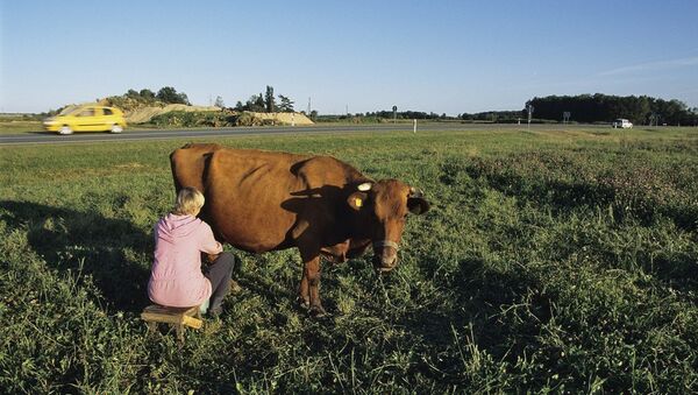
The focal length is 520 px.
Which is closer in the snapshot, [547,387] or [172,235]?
[547,387]

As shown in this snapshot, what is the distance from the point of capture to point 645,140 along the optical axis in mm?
26109

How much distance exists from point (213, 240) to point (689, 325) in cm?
436

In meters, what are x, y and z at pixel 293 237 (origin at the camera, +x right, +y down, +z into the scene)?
(-0.60, 0.43, 5.63)

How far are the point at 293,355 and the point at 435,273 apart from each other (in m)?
2.34

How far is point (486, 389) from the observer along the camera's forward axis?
144 inches

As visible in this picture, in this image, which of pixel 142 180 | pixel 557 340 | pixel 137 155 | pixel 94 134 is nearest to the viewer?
pixel 557 340

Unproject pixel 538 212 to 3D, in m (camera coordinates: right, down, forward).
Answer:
(3.37, 0.27, 9.22)

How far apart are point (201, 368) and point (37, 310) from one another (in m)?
1.96

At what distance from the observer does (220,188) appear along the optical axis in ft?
19.7

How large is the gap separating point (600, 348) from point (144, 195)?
9.31 metres

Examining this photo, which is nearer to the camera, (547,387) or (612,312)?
(547,387)

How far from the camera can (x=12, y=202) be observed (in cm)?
1023

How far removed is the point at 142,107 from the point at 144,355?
59.4 meters

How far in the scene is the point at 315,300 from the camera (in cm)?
552

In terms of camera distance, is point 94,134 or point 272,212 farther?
point 94,134

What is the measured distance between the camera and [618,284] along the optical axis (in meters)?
5.41

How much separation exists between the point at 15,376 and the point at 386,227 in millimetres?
3275

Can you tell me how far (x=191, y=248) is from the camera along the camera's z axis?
15.7 ft

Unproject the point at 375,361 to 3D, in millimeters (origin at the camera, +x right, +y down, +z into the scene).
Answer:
(223, 1395, 4398)

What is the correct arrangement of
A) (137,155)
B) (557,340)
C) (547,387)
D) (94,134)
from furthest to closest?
1. (94,134)
2. (137,155)
3. (557,340)
4. (547,387)

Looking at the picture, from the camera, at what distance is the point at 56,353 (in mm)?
4371

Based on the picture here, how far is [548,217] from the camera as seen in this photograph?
8688mm
